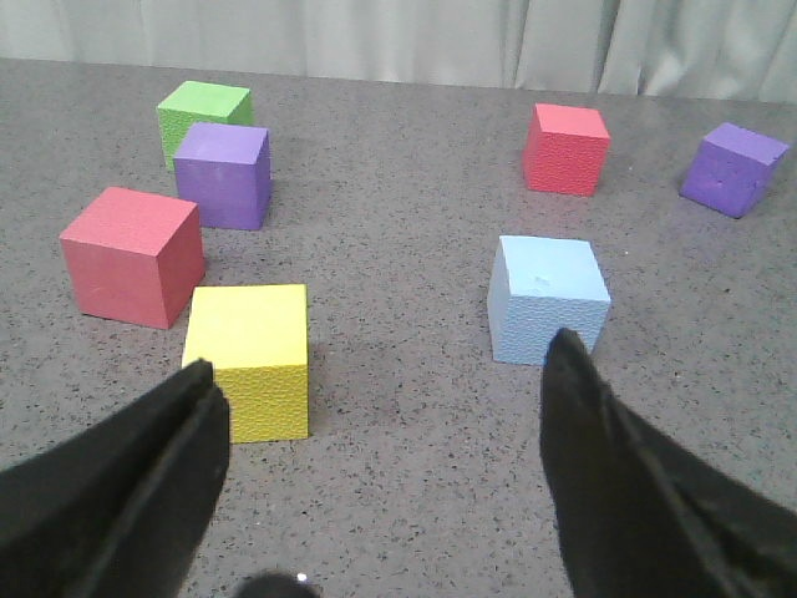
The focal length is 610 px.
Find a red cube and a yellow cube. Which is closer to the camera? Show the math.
Red cube: pixel (133, 258), depth ≈ 36.0 cm
Yellow cube: pixel (244, 329), depth ≈ 31.6 cm
Depths: 31.6 < 36.0
Answer: yellow cube
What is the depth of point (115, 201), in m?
0.39
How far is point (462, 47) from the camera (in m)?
0.74
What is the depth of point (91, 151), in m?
0.56
